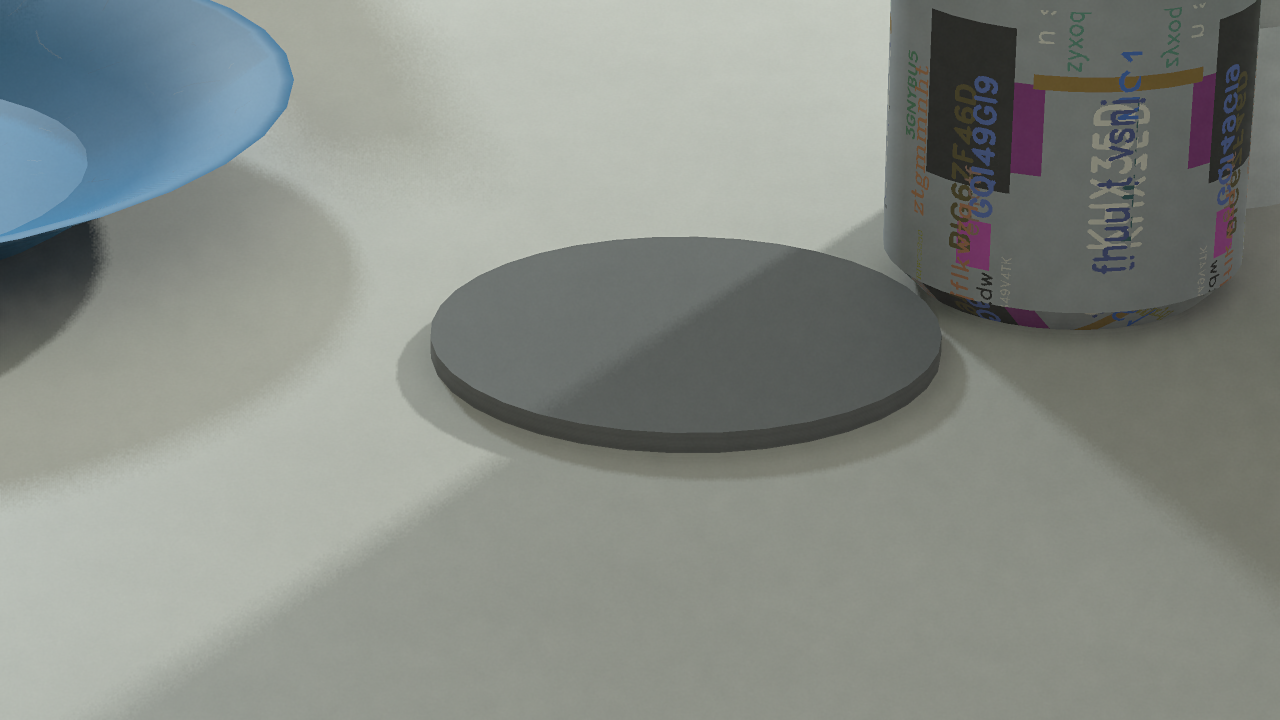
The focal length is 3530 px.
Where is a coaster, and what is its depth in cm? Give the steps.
Position in the image: (685, 344)
Edges: (431, 345), (941, 345)
Span in the image = 941 − 431 = 510 px
Actual span ≈ 9.7 cm
Distance from the camera = focal length × actual span ÷ span in the image = 3530 × 9.7 ÷ 510 = 67.1 cm
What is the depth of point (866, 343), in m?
0.671
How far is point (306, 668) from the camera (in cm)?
55.8
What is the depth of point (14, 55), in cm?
81.3
